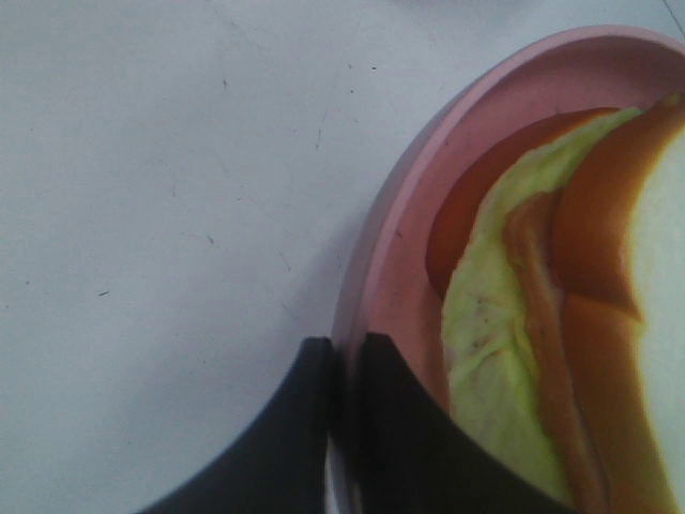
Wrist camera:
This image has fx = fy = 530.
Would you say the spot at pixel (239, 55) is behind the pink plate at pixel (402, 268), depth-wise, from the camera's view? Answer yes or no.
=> Yes
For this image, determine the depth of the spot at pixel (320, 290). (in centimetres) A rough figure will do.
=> 30 centimetres
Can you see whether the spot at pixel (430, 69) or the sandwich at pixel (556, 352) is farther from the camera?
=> The spot at pixel (430, 69)
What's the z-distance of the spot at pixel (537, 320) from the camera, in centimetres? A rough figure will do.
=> 13 centimetres
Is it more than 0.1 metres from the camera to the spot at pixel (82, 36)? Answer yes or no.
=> Yes
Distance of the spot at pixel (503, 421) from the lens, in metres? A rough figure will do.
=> 0.13 metres
